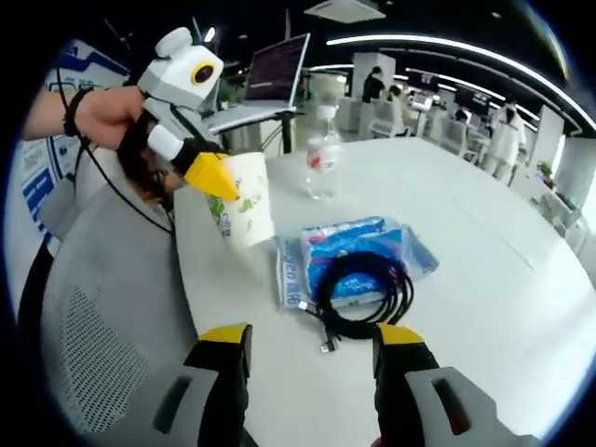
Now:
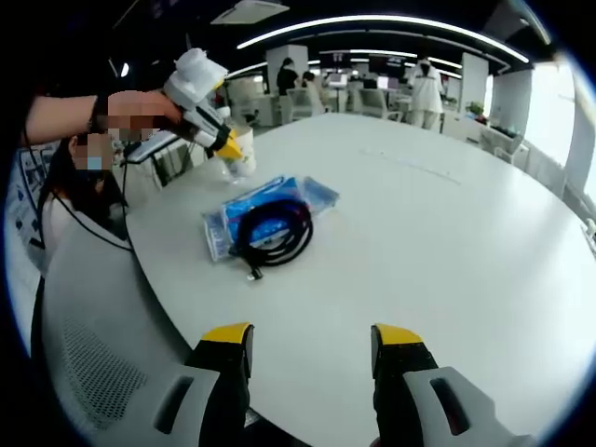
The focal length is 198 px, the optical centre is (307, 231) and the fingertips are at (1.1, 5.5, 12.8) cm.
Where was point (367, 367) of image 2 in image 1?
out of view
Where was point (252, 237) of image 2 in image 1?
[335, 292]
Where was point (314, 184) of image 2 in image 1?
[415, 242]
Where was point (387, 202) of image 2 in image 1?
[476, 281]
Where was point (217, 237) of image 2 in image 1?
[290, 276]
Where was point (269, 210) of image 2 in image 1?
[362, 263]
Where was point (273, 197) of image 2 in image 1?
[369, 247]
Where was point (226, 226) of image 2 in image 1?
[306, 267]
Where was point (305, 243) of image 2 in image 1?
[396, 315]
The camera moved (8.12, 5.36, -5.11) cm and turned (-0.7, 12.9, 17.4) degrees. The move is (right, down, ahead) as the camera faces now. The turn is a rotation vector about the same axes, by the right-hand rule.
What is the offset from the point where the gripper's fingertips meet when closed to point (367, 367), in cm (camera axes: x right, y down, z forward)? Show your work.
Same point in image 1: out of view, so can't triangulate
Depth ≈ 14.9 cm
Right of the camera ≈ 5.7 cm
Down from the camera ≈ 12.9 cm
From the fingertips = (right, down, depth) − fingertips = (5.7, 12.9, 14.9) − (1.1, 5.5, 12.8) = (4.6, 7.4, 2.1) cm
Is that point where the fingertips would close? no
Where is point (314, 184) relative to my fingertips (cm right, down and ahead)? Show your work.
Same point in image 1: (415, 242)
Lens distortion: too large to triangulate
Depth ≈ 34.0 cm
Right of the camera ≈ 1.3 cm
Down from the camera ≈ -8.2 cm
From the fingertips = (right, down, depth) − fingertips = (1.3, -8.2, 34.0) − (1.1, 5.5, 12.8) = (0.2, -13.7, 21.2) cm
Is that point where the fingertips would close? no
